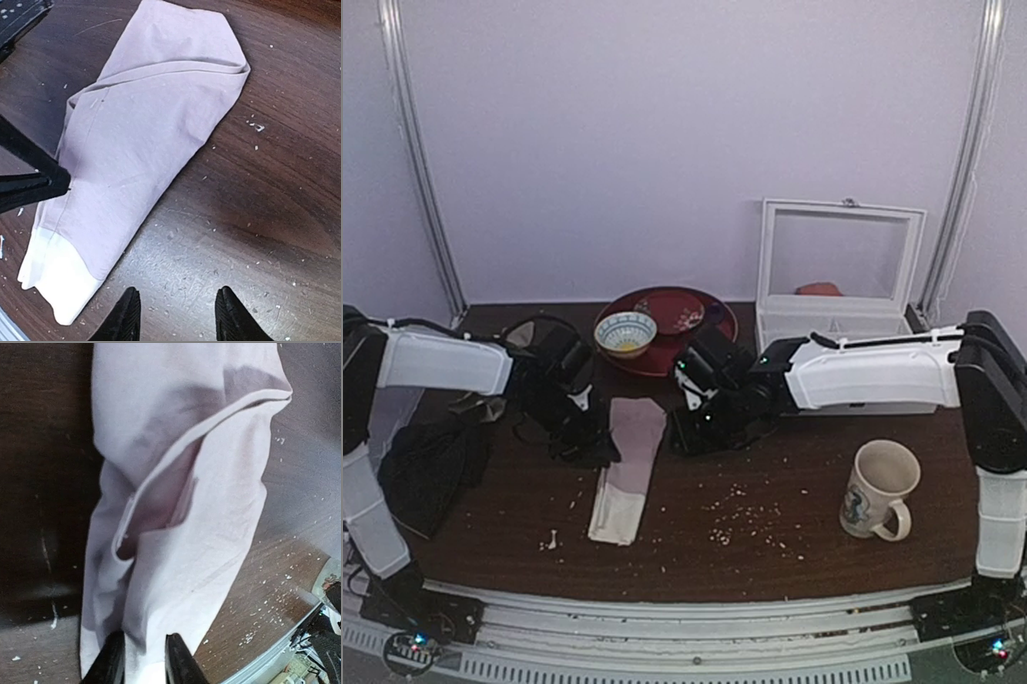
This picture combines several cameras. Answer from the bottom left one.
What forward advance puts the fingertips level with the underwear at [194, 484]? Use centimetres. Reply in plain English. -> The fingertips would come level with the underwear at [194, 484] after a forward move of 2.3 centimeters.
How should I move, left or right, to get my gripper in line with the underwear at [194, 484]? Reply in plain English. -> To center on the underwear at [194, 484], the arm must translate right.
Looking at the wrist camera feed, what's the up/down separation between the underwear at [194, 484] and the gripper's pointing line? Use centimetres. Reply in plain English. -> Viewed through the wrist-mounted camera, the underwear at [194, 484] is displaced vertically from the gripper's boresight by 6.2 centimeters up.
